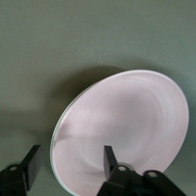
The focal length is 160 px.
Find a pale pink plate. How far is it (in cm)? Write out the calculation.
Position in the image: (126, 125)
Edge pixels: (50, 154), (187, 105)
Size in the image = √((187 - 50)² + (154 - 105)²) = 145 px
Actual size ≈ 18.9 cm
Distance from the camera = focal length · actual size / size in the image = 160 · 18.9 / 145 = 20.9 cm
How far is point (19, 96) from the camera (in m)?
0.184
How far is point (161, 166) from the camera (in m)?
0.240
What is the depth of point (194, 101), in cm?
26.3
